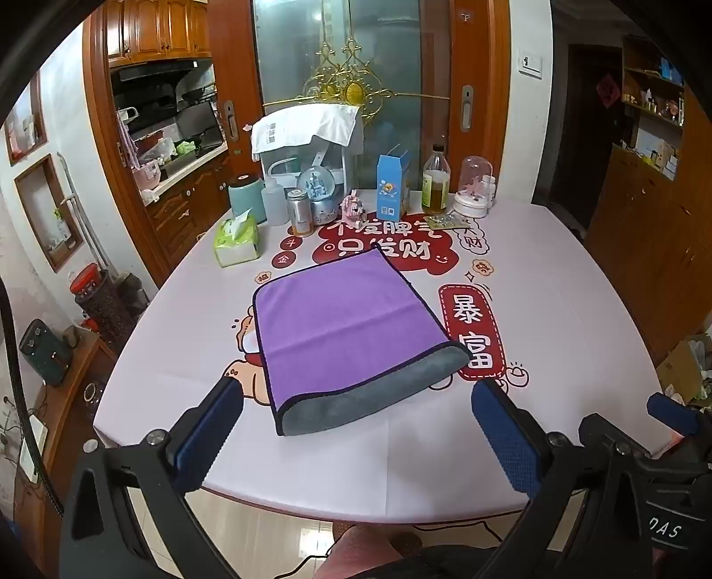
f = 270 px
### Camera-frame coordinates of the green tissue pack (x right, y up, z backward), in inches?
-10.6, 5.4, -22.5

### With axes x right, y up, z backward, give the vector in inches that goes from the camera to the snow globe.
-3.6, 10.6, -26.0

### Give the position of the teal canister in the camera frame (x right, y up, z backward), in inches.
-11.4, 11.3, -26.2

